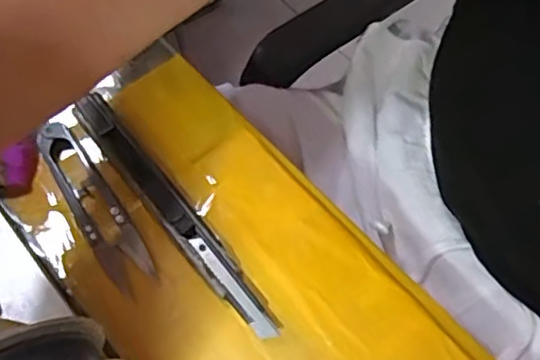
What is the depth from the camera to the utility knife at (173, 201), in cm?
29.9
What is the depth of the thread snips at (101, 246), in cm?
30.5
